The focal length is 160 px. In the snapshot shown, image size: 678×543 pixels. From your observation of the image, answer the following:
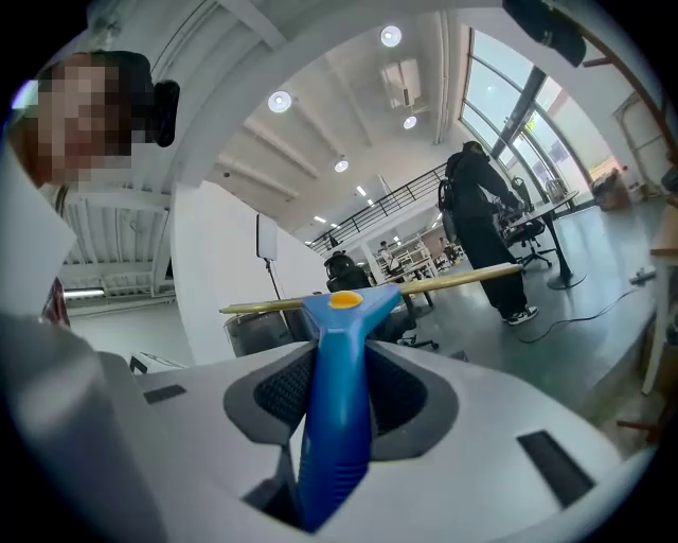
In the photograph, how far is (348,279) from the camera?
3.929ft

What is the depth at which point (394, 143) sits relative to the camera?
5.056 metres

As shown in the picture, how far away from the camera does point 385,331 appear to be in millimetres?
1138

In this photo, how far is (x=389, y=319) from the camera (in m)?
1.146

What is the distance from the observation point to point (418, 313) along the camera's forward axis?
51.68 inches

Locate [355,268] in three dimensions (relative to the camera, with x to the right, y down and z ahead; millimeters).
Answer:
(97, 19, 1147)

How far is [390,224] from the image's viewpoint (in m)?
5.594

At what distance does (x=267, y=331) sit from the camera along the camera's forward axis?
1.432 meters

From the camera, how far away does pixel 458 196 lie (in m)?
1.008

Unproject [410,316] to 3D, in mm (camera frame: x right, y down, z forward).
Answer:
(553, 406, 1204)

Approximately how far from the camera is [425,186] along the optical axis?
195.84 inches

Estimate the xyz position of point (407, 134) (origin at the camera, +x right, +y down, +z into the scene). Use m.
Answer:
(2.398, -4.848, 4.653)
